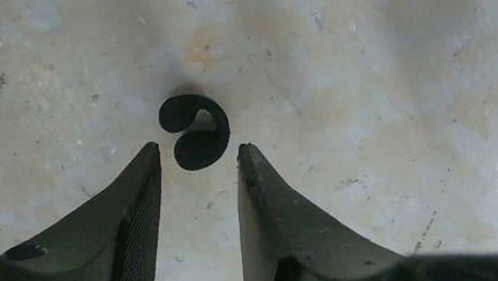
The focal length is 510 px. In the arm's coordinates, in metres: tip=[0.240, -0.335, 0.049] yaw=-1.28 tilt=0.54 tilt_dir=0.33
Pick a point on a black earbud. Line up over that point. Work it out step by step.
Black earbud: at (200, 146)
Going straight down, the gripper lands at: (202, 117)
Error right in the image ~ -0.001 m
Error up in the image ~ -0.009 m
Image right, in the arm's axes = (cos(yaw), sin(yaw)) = (cos(-1.28), sin(-1.28)) = (0.287, -0.958)
Image up, in the arm's axes = (-sin(yaw), cos(yaw)) = (0.958, 0.287)
Move = error right * image right + error up * image up = -0.001 * (0.287, -0.958) + (-0.009) * (0.958, 0.287) = (-0.009, -0.002) m
Target = tip + move = (0.240, -0.335) + (-0.009, -0.002) = (0.231, -0.337) m
Distance to move = sqrt((-0.009)**2 + (-0.002)**2) = 0.009 m
Lined up before moving (within 0.02 m)? 0.009 < 0.02, so yes
